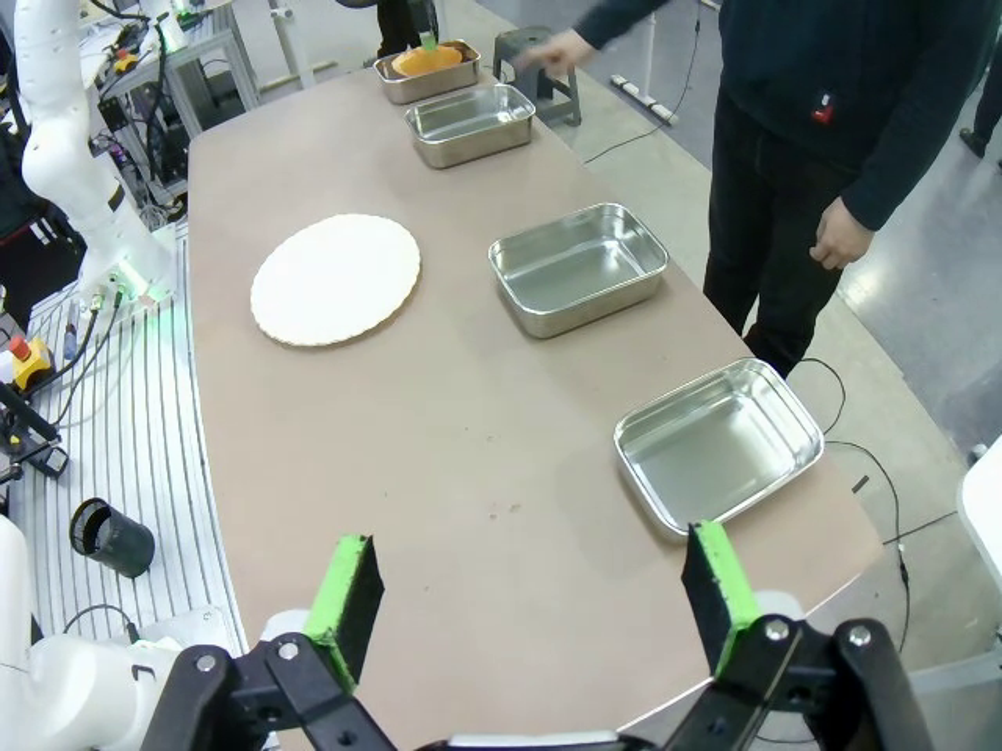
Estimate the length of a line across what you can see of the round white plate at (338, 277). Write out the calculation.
Physical size ≈ 22.3 cm
Edges: (255, 319), (414, 240)
Apparent size = sqrt((414 - 255)^2 + (319 - 240)^2) = 178 px
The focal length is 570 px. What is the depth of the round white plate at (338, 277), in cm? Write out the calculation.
Depth = focal length * physical size / apparent size = 570 * 22.3 / 178 = 71.4 cm
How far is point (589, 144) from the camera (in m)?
2.262
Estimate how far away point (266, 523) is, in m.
0.520
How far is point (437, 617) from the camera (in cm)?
46.3
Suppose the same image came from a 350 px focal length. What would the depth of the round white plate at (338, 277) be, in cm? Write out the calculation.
Depth = focal length * physical size / apparent size = 350 * 22.3 / 178 = 43.8 cm
